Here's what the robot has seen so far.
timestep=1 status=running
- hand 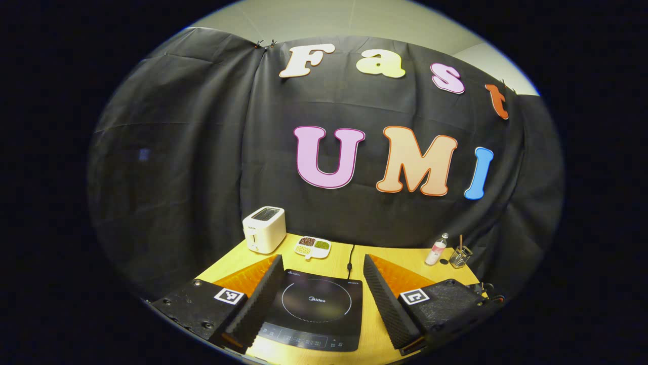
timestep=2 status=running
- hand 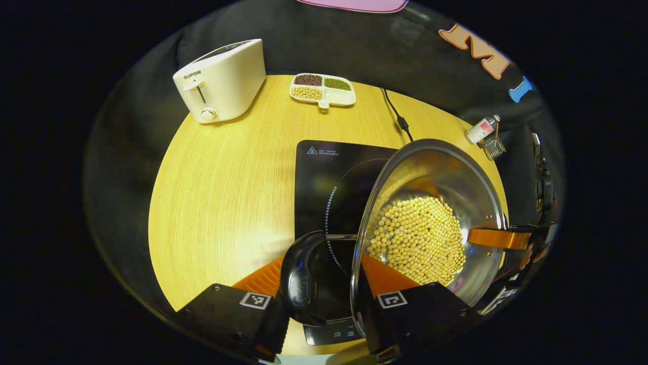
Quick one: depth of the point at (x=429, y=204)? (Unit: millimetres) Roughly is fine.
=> About 200 mm from the camera.
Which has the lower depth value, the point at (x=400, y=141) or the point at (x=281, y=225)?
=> The point at (x=281, y=225), it seems.
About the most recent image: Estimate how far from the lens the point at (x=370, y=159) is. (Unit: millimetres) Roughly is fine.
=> Approximately 223 mm.
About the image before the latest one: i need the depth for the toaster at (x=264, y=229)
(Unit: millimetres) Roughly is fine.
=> 543 mm, roughly.
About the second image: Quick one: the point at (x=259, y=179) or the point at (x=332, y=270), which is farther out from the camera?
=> The point at (x=259, y=179) is the more distant one.
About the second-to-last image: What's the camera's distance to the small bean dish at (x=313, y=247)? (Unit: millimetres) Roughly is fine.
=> About 657 mm.
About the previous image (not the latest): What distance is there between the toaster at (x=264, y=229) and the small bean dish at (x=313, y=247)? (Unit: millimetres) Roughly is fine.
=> Roughly 239 mm.
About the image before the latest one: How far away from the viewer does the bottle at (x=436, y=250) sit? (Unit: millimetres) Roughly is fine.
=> The camera is 491 mm from the bottle at (x=436, y=250).
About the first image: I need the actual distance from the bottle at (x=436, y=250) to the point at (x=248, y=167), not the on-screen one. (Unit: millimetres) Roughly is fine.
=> 946 mm or so.
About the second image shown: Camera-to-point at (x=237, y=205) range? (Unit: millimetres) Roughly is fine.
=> It's roughly 206 mm from the lens.
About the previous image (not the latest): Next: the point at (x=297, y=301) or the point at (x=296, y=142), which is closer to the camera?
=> Going with the point at (x=297, y=301).
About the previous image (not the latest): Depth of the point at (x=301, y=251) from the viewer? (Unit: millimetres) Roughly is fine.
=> 623 mm, roughly.
